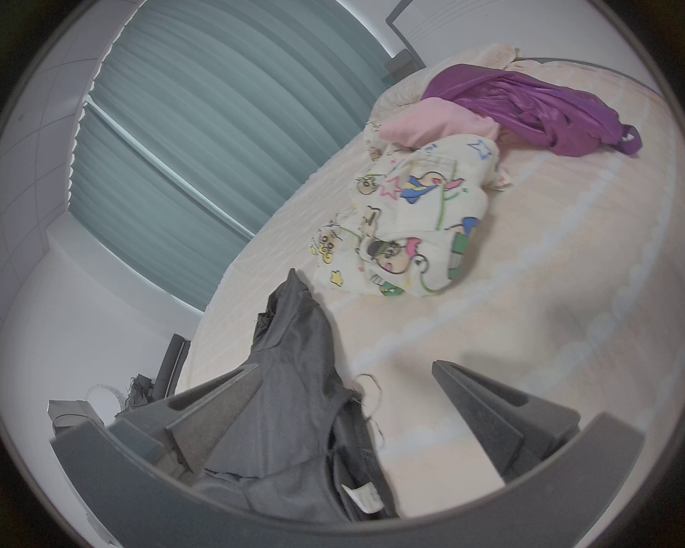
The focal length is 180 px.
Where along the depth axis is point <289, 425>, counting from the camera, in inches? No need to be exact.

6 in

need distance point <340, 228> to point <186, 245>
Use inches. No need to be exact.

84 in

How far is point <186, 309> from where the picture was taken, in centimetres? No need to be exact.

202 cm

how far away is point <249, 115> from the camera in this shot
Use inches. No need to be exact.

39 in

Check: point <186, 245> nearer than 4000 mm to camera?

yes

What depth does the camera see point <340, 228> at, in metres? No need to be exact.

0.26 m

